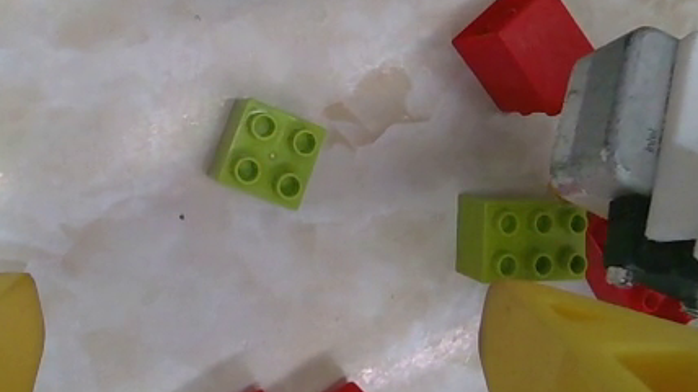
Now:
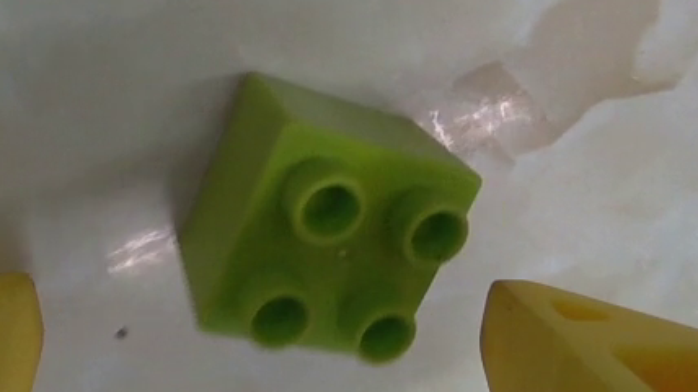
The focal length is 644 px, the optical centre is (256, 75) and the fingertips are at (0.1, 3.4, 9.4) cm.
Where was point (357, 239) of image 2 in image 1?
[277, 144]
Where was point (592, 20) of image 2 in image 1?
[381, 87]
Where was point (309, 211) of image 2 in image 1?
[256, 125]
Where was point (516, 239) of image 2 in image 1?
[363, 188]
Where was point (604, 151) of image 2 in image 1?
[399, 148]
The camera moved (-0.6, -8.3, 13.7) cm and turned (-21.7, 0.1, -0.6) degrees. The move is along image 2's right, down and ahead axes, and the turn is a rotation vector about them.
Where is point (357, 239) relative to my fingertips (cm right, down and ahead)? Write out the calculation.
In image 1: (277, 144)
Lens distortion: small
With the camera's turn undone = (277, 144) rotated by (21.7, -0.1, 0.6) degrees = (277, -104)
Shift in y = -104 - 239 = -343 px
Pixels from centre = -104 - 75 = -179 px
Depth = (focal length × move down - pixels from centre × move ahead) / shift = (644 × (-8.3) - (-179) × 13.7) / (-343) = (-5345.2 - (-2452.3)) / (-343) = -2892.9 / (-343) = 8.4 cm
Right of the camera = (x - centre x) × depth / focal length = (357 - 256) × 8.4 / 644 = 1.3 cm
Down from the camera = (y - centre y) × depth / focal length = (239 - 75) × 8.4 / 644 = 2.1 cm
Offset = (right, down, depth) - fingertips = (1.3, 2.1, 8.4) - (0.1, 3.4, 9.4) = (1.2, -1.3, -1.0) cm
Between the fingers? maybe
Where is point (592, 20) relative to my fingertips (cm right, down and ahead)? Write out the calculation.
In image 1: (381, 87)
Lens distortion: small
With the camera's turn undone = (381, 87) rotated by (21.7, -0.1, 0.6) degrees = (389, -166)
Shift in x = 389 - 592 = -203 px
Pixels from centre = 389 - 256 = 133 px
Depth = (focal length × move right - pixels from centre × move ahead) / shift = (644 × (-0.6) - 133 × 13.7) / (-203) = (-386.4 - 1822.1) / (-203) = -2208.5 / (-203) = 10.9 cm
Right of the camera = (x - centre x) × depth / focal length = (592 - 256) × 10.9 / 644 = 5.7 cm
Down from the camera = (y - centre y) × depth / focal length = (20 - 75) × 10.9 / 644 = -0.9 cm
Offset = (right, down, depth) - fingertips = (5.7, -0.9, 10.9) - (0.1, 3.4, 9.4) = (5.6, -4.3, 1.5) cm
Between the fingers? no
